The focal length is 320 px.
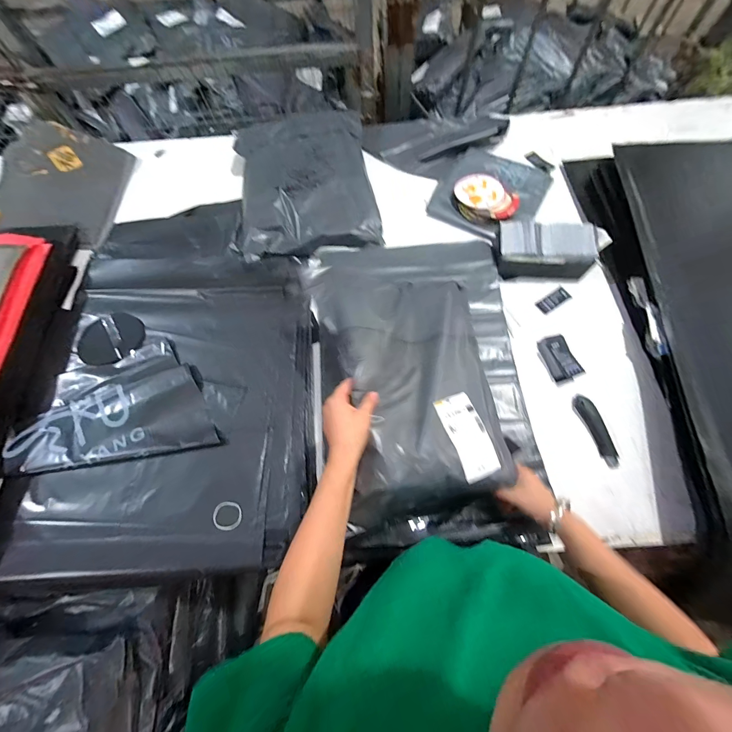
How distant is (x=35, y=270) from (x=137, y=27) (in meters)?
1.452

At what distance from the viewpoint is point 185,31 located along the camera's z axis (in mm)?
1408

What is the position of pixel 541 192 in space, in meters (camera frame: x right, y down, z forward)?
(0.475, -0.470, 0.879)

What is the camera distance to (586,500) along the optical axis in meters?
0.635

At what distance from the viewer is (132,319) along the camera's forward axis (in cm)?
78.3

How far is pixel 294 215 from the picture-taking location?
0.810 m

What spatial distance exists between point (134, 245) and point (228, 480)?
0.688m

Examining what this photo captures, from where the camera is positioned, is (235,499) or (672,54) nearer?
(235,499)

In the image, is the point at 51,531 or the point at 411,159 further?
the point at 411,159

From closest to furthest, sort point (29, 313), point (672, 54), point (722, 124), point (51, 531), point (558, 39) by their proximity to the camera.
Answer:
point (51, 531) < point (29, 313) < point (722, 124) < point (558, 39) < point (672, 54)

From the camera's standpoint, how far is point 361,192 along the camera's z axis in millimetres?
826

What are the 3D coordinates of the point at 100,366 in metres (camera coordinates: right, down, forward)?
(-0.609, 0.001, 0.744)

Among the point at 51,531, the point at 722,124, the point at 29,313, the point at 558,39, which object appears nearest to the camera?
the point at 51,531

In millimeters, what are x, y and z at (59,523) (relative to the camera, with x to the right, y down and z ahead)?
(-601, 309, 635)

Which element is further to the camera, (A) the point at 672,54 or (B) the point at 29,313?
(A) the point at 672,54

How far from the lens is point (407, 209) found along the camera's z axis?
35.54 inches

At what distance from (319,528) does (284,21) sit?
238.7 cm

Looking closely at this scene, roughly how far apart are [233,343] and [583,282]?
84.6 cm

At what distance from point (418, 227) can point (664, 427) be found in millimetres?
704

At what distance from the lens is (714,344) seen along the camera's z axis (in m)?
0.805

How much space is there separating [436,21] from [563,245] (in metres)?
1.597

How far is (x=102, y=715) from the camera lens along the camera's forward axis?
58.4cm

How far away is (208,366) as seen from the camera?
0.742m
